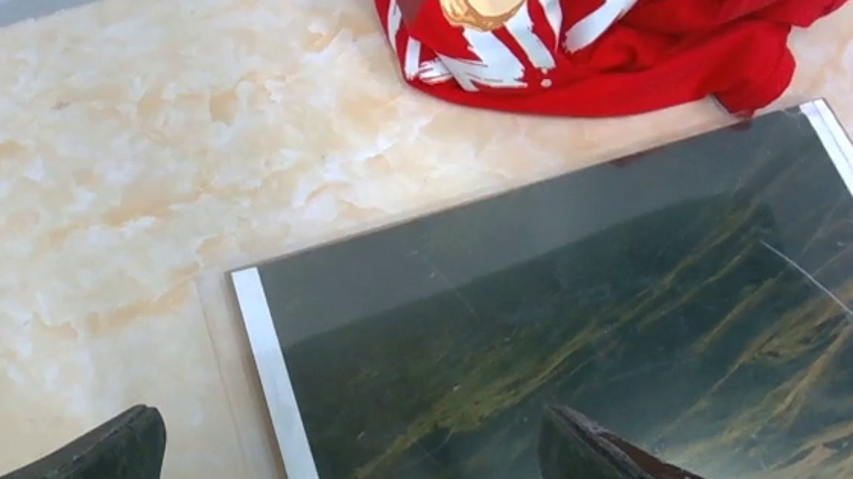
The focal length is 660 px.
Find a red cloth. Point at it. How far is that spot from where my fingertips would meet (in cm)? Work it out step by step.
Where the fingertips would meet: at (348, 422), depth ≈ 14.9 cm
Red cloth: at (572, 61), depth ≈ 30.0 cm
Ahead = object depth − fingertip depth = 30.0 − 14.9 = 15.1 cm
Right of the fingertips ≈ 10.3 cm
Down from the fingertips ≈ -14.6 cm
Total distance = √(ahead² + right² + down²) = √(15.1² + 10.3² + (-14.6)²) = 23.4 cm
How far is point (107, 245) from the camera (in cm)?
31.4
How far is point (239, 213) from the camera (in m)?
0.316
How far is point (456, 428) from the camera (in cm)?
27.9
